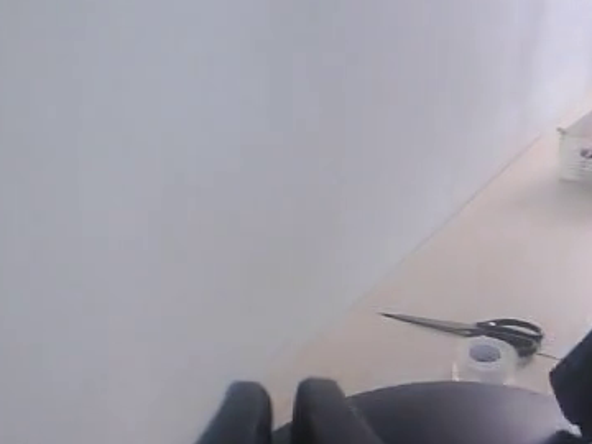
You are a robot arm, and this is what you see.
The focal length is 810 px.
**how far away is pixel x=548, y=364 from the camera in this shot
Answer in cm. A rough figure will do.**
95 cm.

**Which lies at a shorter distance from the camera: pixel x=212, y=145 or pixel x=431, y=76?**
I'd say pixel x=212, y=145.

**So how far away from us is pixel x=410, y=76 in this picture in cm? A rough figure will do.**
Roughly 109 cm.

**Depth reading at pixel x=171, y=278 in cm? A rough figure will do.**
Its depth is about 76 cm.

**distance from camera to pixel x=204, y=326 in cm? A rough figure will do.**
Looks like 82 cm.

**What's the depth to pixel x=574, y=262 in cm? A rough figure will do.**
That's 118 cm.

